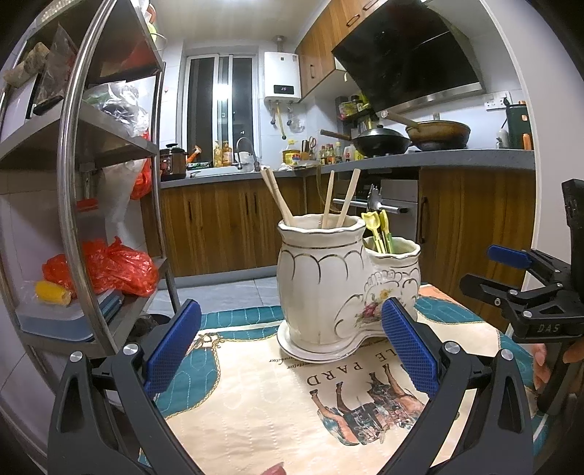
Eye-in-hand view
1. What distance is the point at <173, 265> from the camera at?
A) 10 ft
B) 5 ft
B
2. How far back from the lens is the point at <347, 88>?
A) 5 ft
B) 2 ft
A
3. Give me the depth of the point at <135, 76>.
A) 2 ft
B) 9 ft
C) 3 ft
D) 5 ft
A
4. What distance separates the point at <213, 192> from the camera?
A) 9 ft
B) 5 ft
B
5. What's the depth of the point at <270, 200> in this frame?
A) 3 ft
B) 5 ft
B
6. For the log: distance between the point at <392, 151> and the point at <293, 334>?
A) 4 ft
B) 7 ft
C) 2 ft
A
